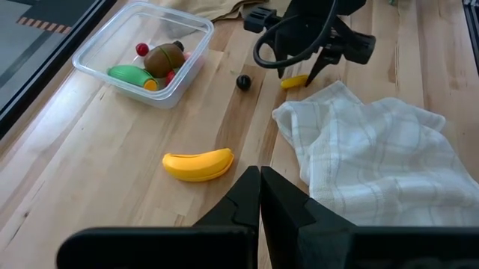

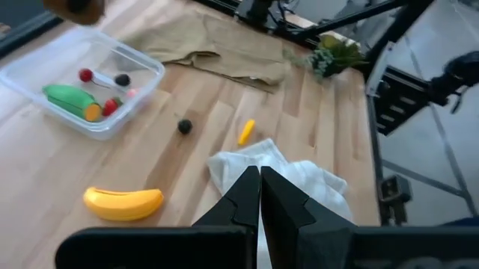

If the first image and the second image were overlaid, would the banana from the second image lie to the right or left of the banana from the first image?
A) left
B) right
A)

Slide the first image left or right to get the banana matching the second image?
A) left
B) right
A)

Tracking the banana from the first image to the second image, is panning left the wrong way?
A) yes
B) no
B)

